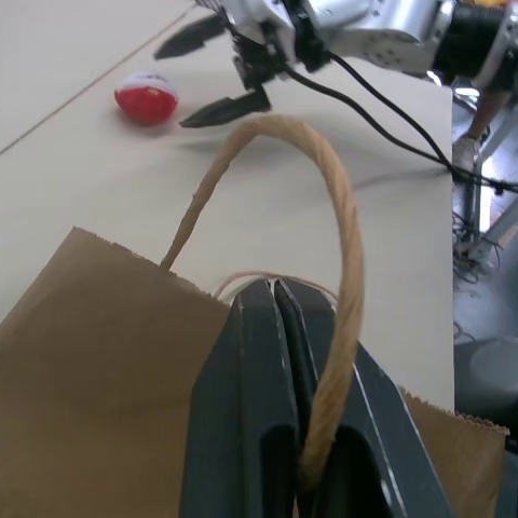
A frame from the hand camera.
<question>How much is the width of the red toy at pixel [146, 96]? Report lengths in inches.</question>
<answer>approx. 2.2 inches</answer>
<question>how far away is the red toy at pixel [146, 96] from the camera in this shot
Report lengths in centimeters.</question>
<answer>approx. 40.4 centimeters</answer>
